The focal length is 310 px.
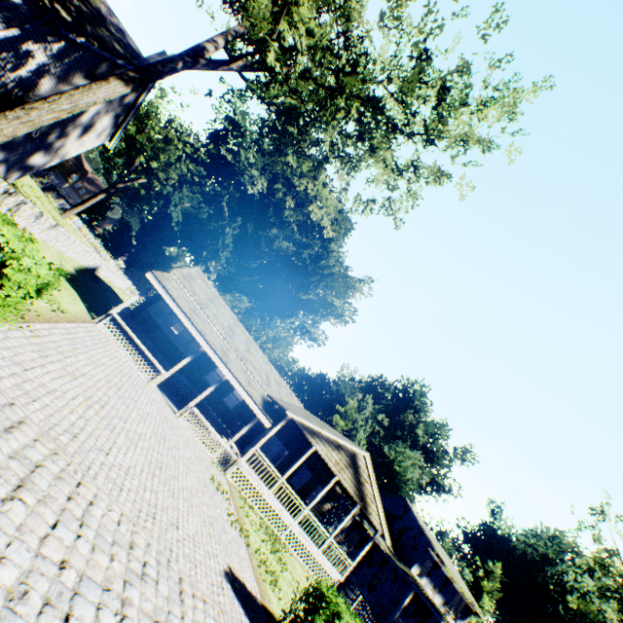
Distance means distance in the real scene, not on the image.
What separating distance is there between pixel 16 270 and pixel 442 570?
41.4 meters

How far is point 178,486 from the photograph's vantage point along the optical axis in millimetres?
9555

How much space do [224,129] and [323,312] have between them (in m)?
29.7

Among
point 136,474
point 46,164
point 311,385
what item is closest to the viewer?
point 136,474

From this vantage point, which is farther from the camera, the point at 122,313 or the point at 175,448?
the point at 122,313

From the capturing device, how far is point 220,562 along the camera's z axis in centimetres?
838

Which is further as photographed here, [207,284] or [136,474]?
[207,284]

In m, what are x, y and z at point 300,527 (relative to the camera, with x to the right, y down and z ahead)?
(-0.69, 13.34, 19.27)

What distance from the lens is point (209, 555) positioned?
8094 millimetres

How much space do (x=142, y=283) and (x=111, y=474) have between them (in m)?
71.4

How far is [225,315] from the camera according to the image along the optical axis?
23812 mm

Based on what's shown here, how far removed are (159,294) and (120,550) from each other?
16.9 m

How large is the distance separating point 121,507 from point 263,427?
50.9 feet

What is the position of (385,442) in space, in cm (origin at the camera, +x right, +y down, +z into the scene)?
(1263, 2220, 5281)

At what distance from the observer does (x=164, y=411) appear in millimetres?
14633

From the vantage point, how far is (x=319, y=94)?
11.2m

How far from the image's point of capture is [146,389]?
47.2 feet

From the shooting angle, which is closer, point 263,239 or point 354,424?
point 263,239

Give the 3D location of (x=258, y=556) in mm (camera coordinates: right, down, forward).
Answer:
(-1985, 9161, 11656)

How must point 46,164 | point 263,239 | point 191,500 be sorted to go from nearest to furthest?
point 191,500 < point 46,164 < point 263,239

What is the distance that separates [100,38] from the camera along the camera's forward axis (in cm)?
1645

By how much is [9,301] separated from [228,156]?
40.6 m

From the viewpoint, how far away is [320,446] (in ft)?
60.6
